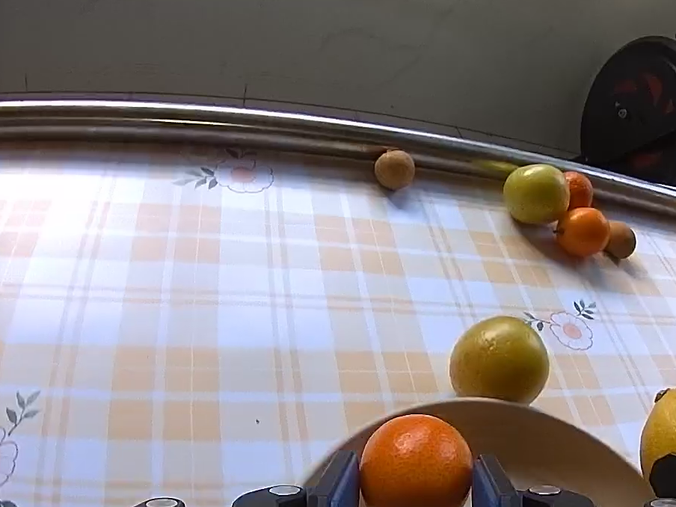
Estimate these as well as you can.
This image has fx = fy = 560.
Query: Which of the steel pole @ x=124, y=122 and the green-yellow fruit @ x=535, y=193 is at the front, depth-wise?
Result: the steel pole
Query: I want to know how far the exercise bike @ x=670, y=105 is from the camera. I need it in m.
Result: 1.110 m
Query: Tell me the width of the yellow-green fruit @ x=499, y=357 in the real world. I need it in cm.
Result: 4.6 cm
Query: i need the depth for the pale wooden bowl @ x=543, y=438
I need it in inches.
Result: 9.8 in
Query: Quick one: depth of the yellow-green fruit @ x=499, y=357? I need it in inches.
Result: 9.7 in
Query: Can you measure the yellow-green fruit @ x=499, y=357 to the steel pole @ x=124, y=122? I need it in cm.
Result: 27.6 cm
